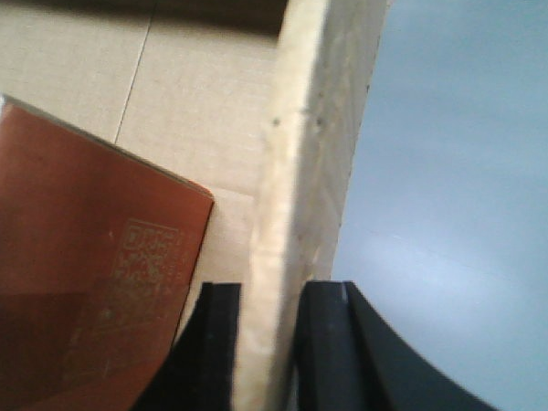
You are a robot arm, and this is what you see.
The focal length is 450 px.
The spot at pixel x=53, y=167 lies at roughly 0.163 m from the camera.
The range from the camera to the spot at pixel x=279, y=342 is 0.089 m.
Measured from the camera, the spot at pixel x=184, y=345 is 0.091 m away.
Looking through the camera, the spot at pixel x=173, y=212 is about 0.238 m away.
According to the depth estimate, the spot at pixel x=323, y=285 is 0.107 m from the camera.
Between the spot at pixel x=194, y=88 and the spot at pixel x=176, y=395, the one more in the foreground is the spot at pixel x=176, y=395.
